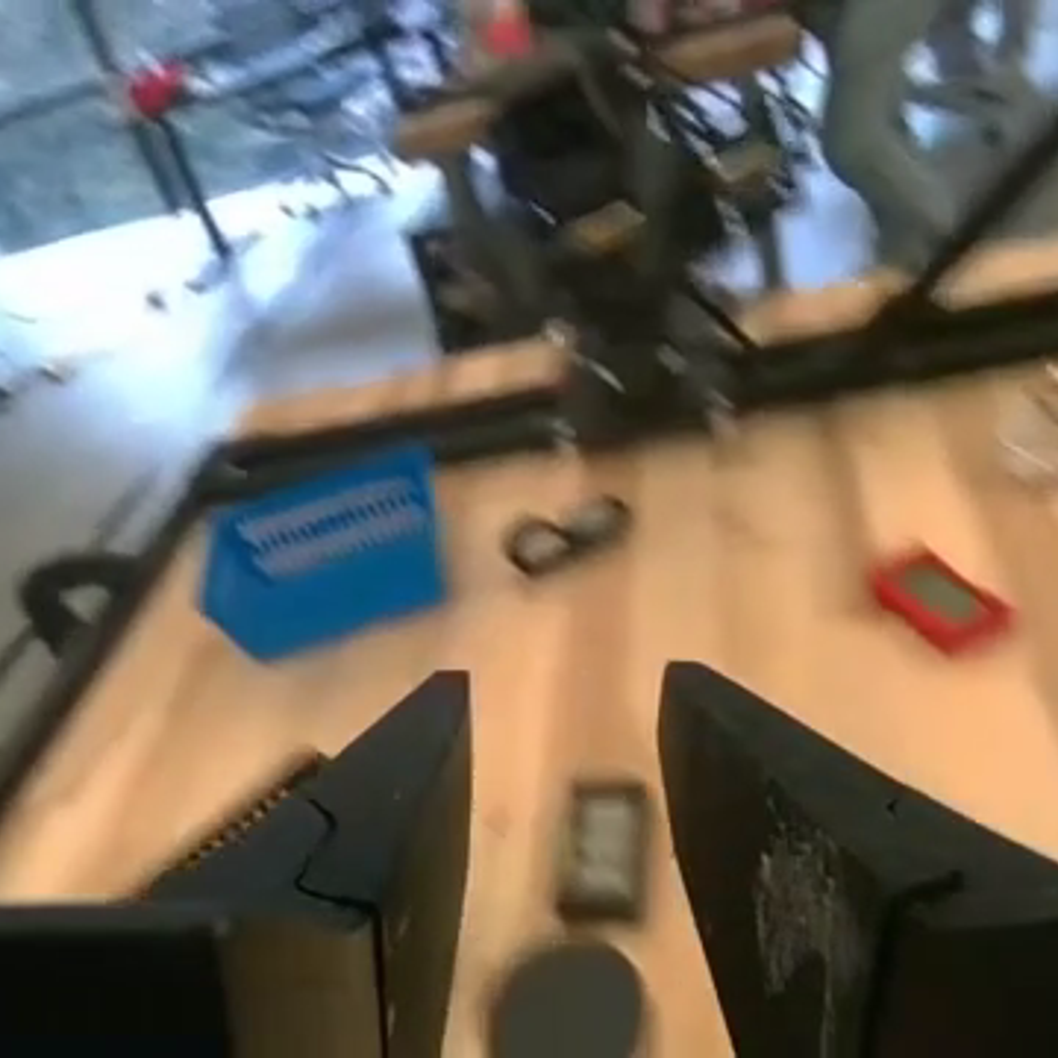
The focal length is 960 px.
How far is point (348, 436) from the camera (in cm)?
79.1
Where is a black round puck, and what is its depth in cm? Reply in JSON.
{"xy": [571, 1003], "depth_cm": 25.3}
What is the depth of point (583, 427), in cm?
67.1
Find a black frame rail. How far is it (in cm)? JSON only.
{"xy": [924, 339], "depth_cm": 62.9}
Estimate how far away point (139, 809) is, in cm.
51.6
